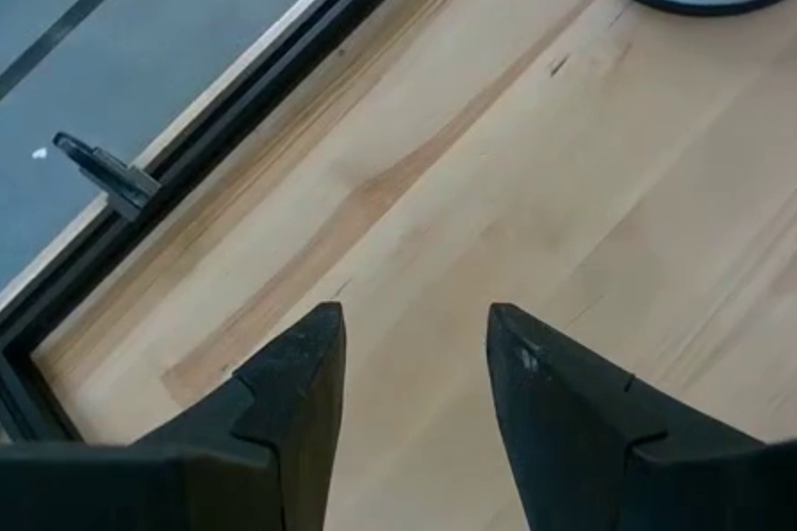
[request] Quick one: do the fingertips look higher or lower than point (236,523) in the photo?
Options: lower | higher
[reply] higher
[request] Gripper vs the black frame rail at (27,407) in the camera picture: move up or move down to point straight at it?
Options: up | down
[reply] down
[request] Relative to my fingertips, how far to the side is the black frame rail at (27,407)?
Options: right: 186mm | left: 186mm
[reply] left: 186mm
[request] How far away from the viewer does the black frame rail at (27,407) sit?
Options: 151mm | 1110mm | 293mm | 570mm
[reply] 293mm
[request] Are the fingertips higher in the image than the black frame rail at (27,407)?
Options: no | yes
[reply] yes
